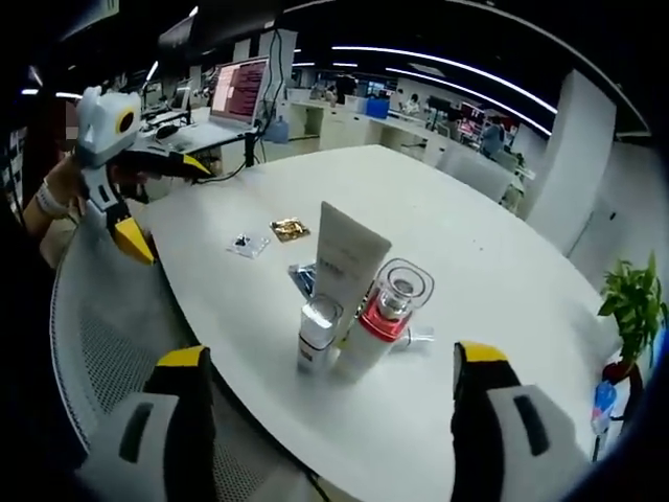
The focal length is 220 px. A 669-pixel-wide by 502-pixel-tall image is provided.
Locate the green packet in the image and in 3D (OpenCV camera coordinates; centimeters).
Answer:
(303, 278), at (-4.4, 4.4, 33.9)

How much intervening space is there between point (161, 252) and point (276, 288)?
249 mm

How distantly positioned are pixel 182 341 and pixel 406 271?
28.8 cm

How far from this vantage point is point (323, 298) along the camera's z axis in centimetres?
18.0

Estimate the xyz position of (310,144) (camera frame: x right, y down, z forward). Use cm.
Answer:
(-34.9, -176.0, 336.6)

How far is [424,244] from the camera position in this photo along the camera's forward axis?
1.510 feet

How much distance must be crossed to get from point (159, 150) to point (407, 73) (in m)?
5.776

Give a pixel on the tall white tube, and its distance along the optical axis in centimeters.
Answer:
(345, 261), 15.9 centimeters

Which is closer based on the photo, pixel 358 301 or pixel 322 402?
pixel 358 301

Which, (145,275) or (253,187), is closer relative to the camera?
(145,275)

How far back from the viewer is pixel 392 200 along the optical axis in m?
0.595

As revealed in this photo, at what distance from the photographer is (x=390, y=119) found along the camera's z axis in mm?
2598

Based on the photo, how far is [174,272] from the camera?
30.4 centimetres

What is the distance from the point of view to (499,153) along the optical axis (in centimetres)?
250.2

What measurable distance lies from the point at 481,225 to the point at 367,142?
92.10 inches

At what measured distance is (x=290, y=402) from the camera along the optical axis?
0.200 meters

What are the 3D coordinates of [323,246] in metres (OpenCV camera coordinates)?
(-0.006, -0.003, 0.169)

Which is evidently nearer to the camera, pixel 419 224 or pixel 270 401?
pixel 270 401

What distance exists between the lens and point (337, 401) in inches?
8.21
